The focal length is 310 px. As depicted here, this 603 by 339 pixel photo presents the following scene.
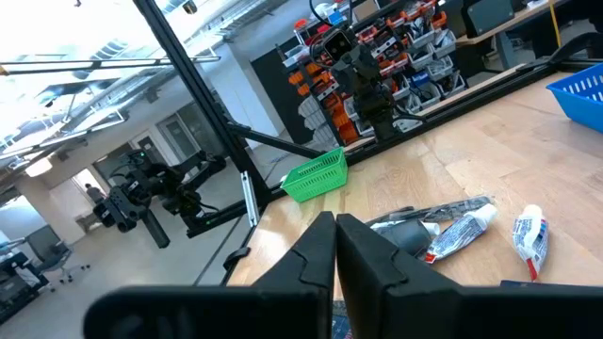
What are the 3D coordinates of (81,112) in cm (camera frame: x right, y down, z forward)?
(-284.8, -77.7, 394.4)

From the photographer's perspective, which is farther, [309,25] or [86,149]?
[86,149]

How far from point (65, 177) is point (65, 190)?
174 mm

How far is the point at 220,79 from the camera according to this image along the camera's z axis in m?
4.405

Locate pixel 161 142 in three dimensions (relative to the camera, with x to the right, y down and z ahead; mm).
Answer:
(-1968, -421, 4306)

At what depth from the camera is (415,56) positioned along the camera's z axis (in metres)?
1.879

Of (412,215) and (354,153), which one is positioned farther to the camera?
(354,153)

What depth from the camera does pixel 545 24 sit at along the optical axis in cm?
183.5

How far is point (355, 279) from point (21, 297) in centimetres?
485.7

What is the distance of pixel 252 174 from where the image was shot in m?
0.806

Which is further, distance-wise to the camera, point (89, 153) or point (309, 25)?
point (89, 153)

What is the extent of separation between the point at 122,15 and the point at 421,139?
3920 millimetres

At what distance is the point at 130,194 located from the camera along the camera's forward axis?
2.510ft

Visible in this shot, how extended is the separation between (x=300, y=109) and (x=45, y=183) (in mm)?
3637

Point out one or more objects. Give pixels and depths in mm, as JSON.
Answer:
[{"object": "small white bottle", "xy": [530, 234], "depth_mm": 286}, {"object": "white tube", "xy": [460, 229], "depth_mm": 341}]

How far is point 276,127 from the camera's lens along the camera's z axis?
4.553m

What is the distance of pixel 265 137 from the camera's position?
78.3cm

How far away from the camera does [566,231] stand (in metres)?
0.296
